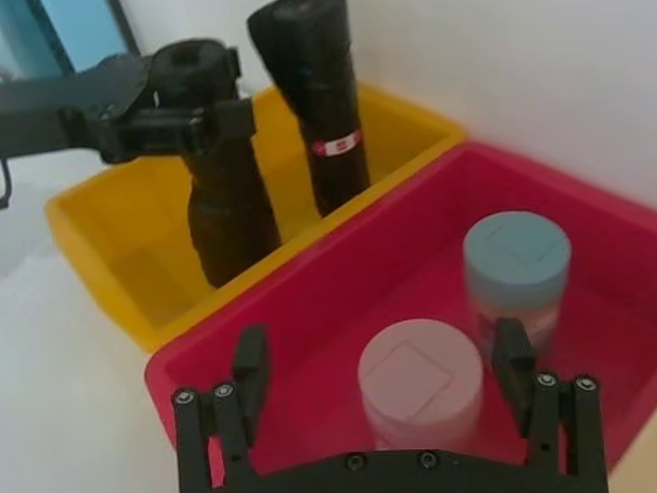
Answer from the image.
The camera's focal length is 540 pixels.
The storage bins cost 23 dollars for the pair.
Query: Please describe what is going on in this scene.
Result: A yellow bin and a red bin sit side by side on a white surface. The yellow bin holds two dark, long objects, one of them next to a black mechanical gripper, and the red bin holds a pink-lidded jar and a blue-lidded jar. The black fingers of another gripper are visible at the bottom of the view.
Query: distance from the pink-lidded jar seen at (419, 375) to point (186, 364) in cm? Number only.
Result: 11.6
Query: Say the depth of the pink-lidded jar seen at (419, 375). Give it in cm. Number only.
Result: 21.3
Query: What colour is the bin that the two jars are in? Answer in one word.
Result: Red
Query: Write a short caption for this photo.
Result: Two lidded jars in a red bin beside a yellow bin holding two dark, long objects.
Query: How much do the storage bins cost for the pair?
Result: The pair of storage bins costs 23 dollars.
Query: Which is closer to where the photo was taken from, the blue-lidded jar seen at (518, 262) or point (107, 433)?
Result: blue-lidded jar seen at (518, 262)
